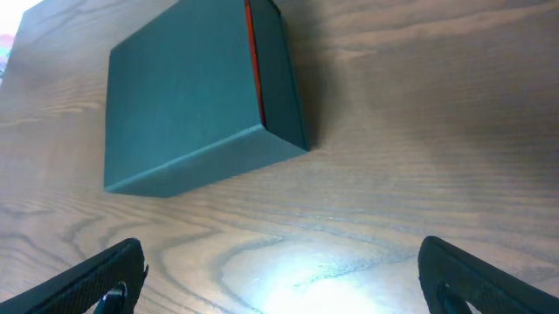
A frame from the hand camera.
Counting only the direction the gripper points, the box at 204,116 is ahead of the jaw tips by 15.3cm.
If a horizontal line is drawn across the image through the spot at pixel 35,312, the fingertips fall above it.
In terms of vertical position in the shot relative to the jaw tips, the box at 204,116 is further up.
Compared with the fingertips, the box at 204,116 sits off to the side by 6.0cm to the left.
